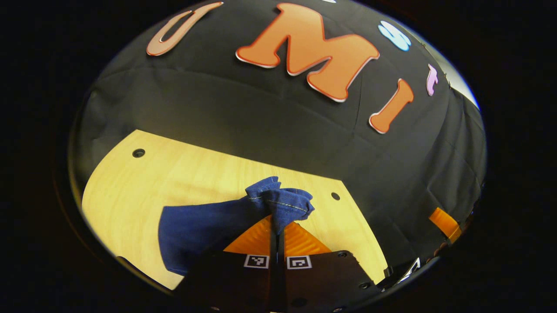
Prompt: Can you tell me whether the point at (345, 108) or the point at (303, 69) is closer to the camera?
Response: The point at (303, 69).

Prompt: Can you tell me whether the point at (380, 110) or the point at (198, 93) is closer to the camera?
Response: The point at (198, 93).

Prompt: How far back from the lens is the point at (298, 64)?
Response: Roughly 13.5 inches.

